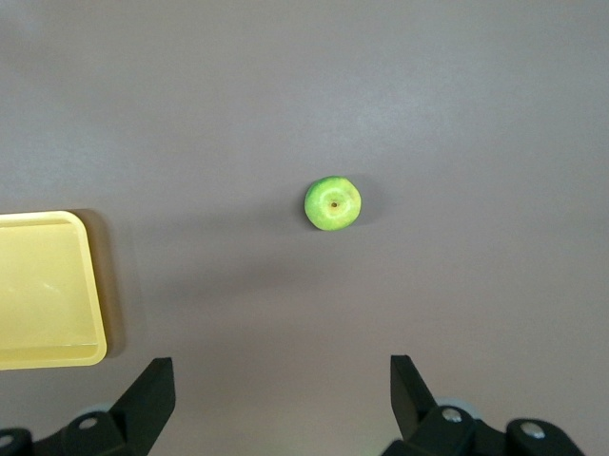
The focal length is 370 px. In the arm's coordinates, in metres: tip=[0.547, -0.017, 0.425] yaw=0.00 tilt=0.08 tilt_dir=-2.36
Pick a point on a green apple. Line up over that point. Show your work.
Green apple: at (333, 199)
Going straight down, the gripper lands at: (313, 220)
Gap right in the picture ≈ 0.030 m
Gap up in the picture ≈ 0.037 m
Picture right, in the arm's axes = (cos(yaw), sin(yaw)) = (cos(0.00), sin(0.00)) = (1.000, 0.000)
Picture up, in the arm's axes = (-sin(yaw), cos(yaw)) = (0.000, 1.000)
Move = gap right × picture right + gap up × picture up = 0.030 × (1.000, 0.000) + 0.037 × (0.000, 1.000) = (0.030, 0.037) m
Goal = tip + move = (0.547, -0.017) + (0.030, 0.037) = (0.577, 0.020) m
Length of the move = √(0.030² + 0.037²) = 0.048 m
Already lined up (within 0.02 m)? 0.048 ≥ 0.02, so no
